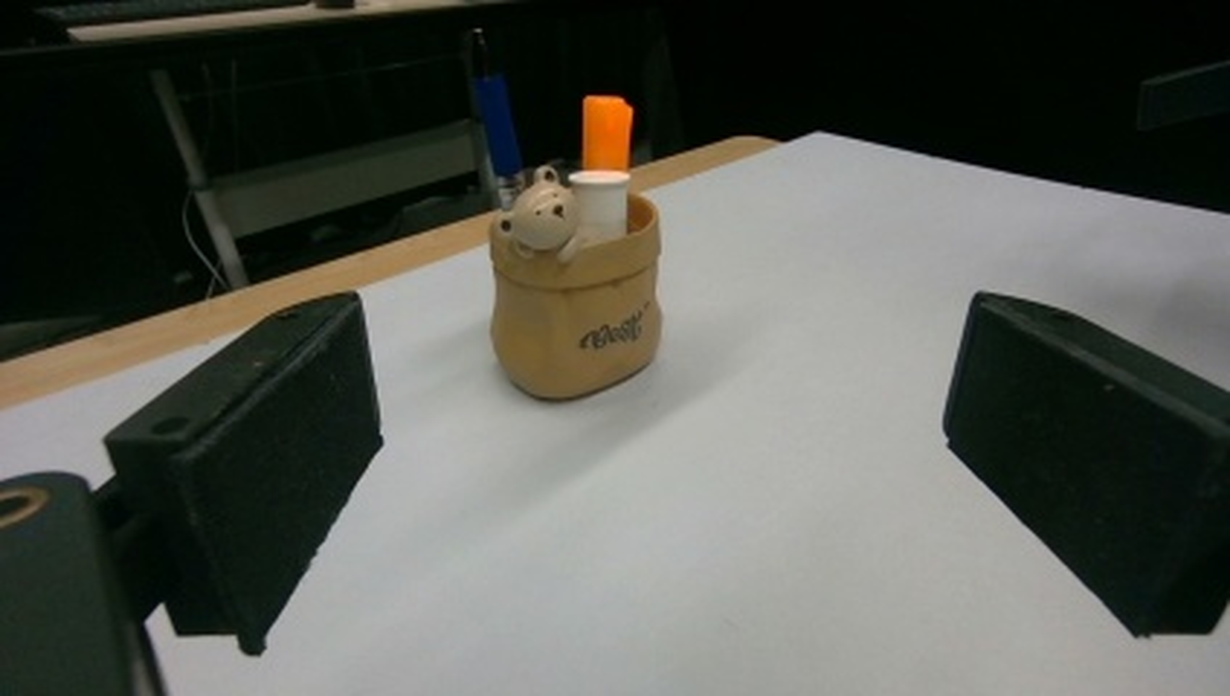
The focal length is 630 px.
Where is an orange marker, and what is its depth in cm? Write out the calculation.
Location: (604, 108)
Edges: (607, 97), (607, 169)
Apparent span = 169 - 97 = 72 px
Physical span ≈ 3.2 cm
Distance = focal length × physical span / apparent span = 630 × 3.2 / 72 = 28.0 cm
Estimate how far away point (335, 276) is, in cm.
45.9
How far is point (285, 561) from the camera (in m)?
0.071
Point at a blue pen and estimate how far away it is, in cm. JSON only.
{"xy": [488, 82], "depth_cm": 23.2}
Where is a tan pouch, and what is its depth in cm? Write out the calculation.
Location: (578, 311)
Edges: (497, 297), (654, 297)
Apparent span = 654 - 497 = 157 px
Physical span ≈ 7.2 cm
Distance = focal length × physical span / apparent span = 630 × 7.2 / 157 = 28.9 cm
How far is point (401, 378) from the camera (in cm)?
32.1
